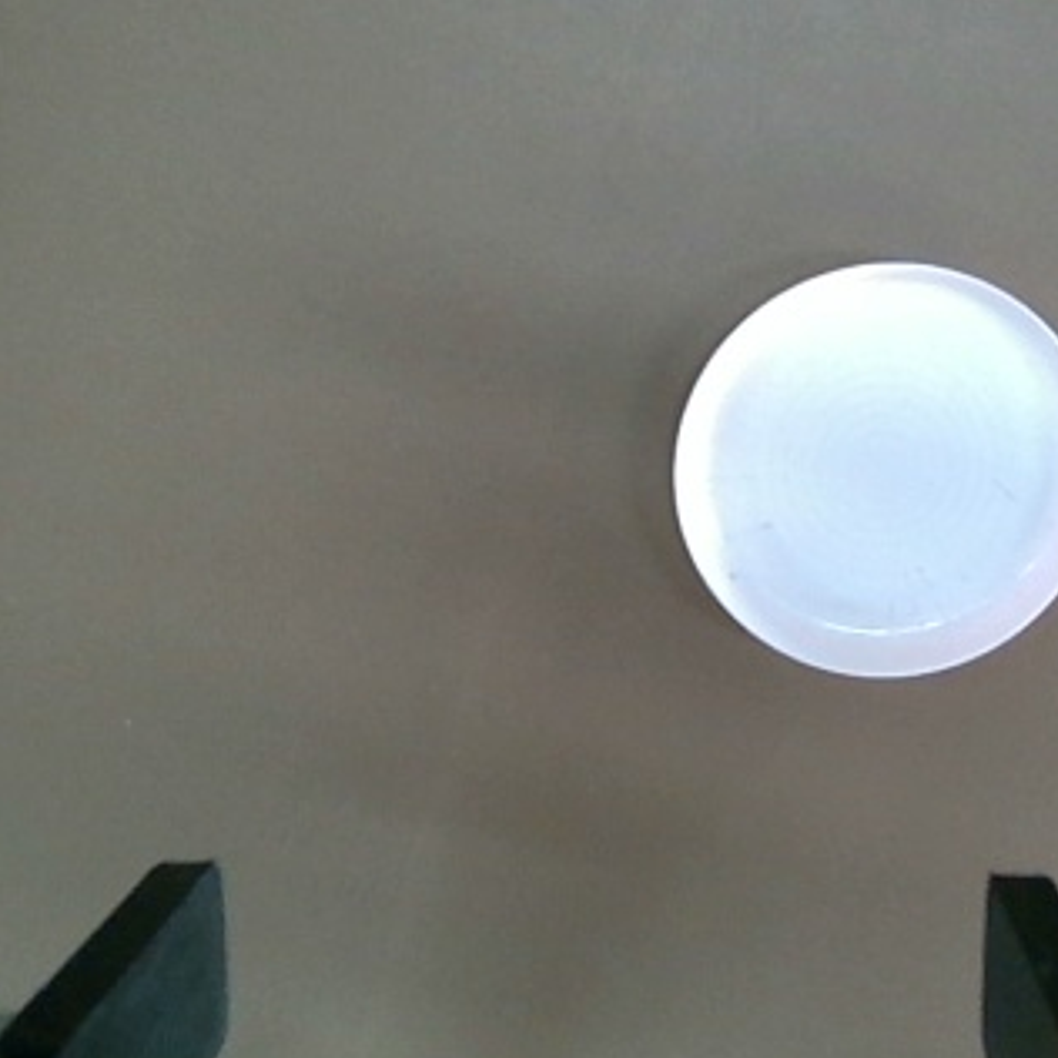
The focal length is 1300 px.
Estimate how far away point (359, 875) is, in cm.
63.4
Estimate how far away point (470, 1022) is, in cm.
65.2
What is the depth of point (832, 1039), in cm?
65.0
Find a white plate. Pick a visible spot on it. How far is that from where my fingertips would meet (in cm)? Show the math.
Where the fingertips would meet: pixel (616, 902), depth ≈ 16.4 cm
White plate: pixel (888, 440), depth ≈ 57.4 cm
Forward = object depth - fingertip depth = 57.4 - 16.4 = 41.0 cm
Right of the fingertips ≈ 9.4 cm
Down from the fingertips ≈ -5.6 cm
Straight-line distance = √(forward² + right² + down²) = √(41.0² + 9.4² + (-5.6)²) = 42.4 cm
